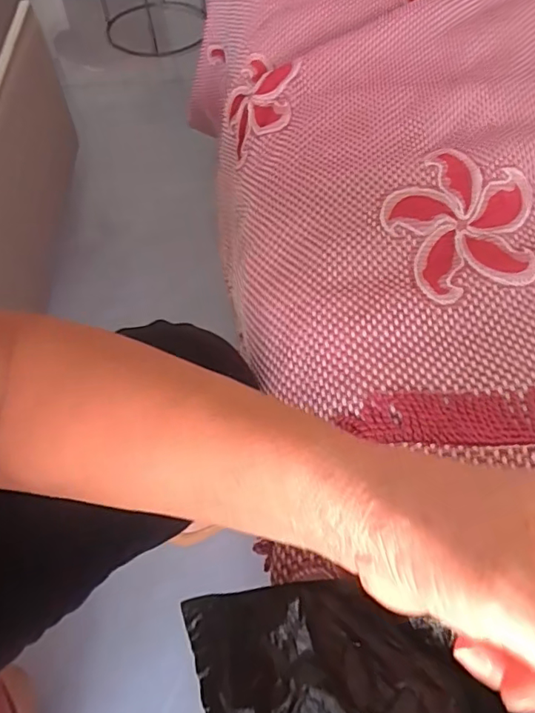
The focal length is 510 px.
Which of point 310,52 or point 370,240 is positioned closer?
point 370,240

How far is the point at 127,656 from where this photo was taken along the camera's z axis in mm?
688

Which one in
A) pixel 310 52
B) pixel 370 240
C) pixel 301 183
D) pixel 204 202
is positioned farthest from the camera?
pixel 204 202

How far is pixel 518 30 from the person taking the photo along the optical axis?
0.521m

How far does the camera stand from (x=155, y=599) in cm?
70.6

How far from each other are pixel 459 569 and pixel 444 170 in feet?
1.185

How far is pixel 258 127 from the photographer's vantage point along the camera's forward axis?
1.716 ft

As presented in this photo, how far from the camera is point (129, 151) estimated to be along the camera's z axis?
1246 millimetres

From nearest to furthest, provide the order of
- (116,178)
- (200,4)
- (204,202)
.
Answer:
(204,202), (116,178), (200,4)

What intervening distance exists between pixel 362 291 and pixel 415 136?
7.07 inches

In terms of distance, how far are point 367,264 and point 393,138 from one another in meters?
0.147

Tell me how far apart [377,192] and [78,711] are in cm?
65.8

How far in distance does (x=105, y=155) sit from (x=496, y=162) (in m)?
1.086

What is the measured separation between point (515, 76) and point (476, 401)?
14.43 inches

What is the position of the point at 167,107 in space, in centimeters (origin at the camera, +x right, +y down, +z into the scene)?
(-24.6, -61.6, 122.1)

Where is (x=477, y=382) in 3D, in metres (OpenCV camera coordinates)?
(0.145, 0.017, 0.346)

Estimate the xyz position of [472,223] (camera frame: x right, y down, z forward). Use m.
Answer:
(0.172, -0.112, 0.405)

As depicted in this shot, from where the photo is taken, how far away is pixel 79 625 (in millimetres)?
692

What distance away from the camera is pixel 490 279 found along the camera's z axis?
37.3cm

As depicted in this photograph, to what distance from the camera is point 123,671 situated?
683 mm

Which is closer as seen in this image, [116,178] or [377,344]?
[377,344]

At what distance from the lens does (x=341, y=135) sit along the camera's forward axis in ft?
1.560
